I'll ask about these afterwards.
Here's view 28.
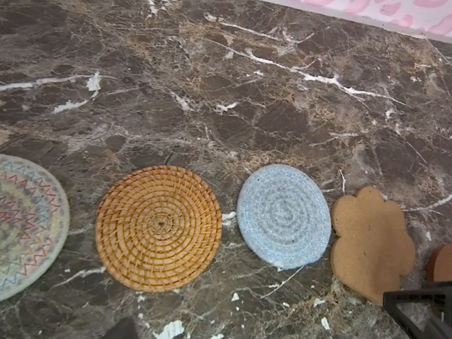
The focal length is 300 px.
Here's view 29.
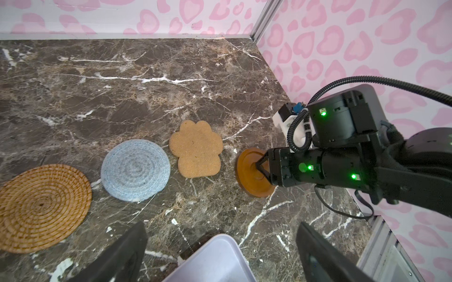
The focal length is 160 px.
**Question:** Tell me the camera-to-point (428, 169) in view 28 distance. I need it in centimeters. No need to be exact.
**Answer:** The depth is 39 cm.

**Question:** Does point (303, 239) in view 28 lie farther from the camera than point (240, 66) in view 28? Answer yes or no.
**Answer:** No.

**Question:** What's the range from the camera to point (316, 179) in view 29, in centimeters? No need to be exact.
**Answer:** Estimated at 25 cm.

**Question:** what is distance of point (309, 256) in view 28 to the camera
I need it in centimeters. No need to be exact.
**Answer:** 30 cm or so.

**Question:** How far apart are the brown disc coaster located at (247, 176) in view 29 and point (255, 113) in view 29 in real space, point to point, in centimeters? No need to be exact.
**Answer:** approx 18 cm

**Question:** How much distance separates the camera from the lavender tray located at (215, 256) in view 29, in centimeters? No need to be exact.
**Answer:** About 27 cm from the camera.

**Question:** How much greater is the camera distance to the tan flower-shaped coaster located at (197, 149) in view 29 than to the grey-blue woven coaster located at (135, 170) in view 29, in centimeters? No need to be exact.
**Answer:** Something like 6 cm.

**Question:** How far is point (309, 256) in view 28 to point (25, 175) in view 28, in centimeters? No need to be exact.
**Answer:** Around 26 cm, point to point.

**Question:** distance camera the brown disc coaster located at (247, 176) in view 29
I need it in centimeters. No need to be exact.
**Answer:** About 35 cm from the camera.

